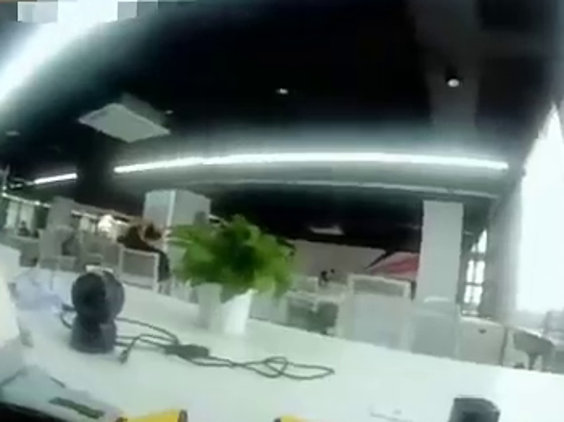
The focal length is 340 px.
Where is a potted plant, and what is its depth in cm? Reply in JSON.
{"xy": [231, 261], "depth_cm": 85.9}
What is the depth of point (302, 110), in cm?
323.2
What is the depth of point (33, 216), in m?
4.779
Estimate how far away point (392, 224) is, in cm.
473.7
